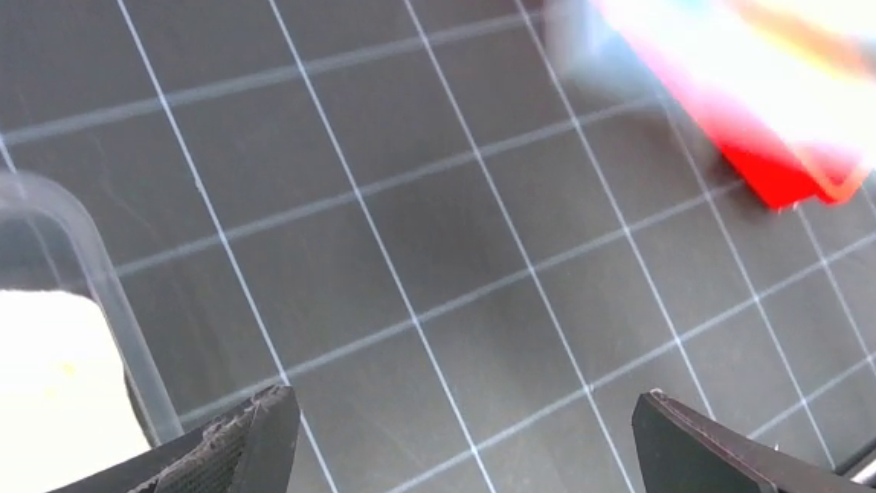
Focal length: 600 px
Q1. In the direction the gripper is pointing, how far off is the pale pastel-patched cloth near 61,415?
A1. 8.7 centimetres

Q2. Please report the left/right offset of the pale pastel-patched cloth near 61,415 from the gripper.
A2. 22.0 centimetres left

